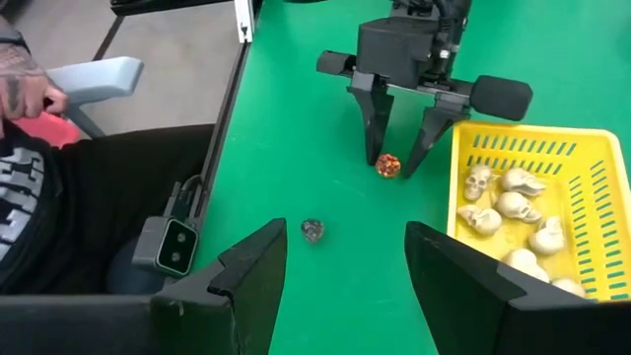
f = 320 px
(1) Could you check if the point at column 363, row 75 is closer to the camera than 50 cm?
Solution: yes
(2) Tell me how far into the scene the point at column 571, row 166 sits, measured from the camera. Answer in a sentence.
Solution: Measured from the camera, the point at column 571, row 166 is 26.7 cm away.
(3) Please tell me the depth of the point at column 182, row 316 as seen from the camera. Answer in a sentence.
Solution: The camera sees the point at column 182, row 316 at a depth of 4.2 cm.
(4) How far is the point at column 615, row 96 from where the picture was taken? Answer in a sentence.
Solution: The point at column 615, row 96 appears at a camera distance of 31.5 cm.
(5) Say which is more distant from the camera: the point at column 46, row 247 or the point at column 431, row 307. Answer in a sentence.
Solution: Of the two, the point at column 46, row 247 and the point at column 431, row 307, the farther is the point at column 46, row 247.
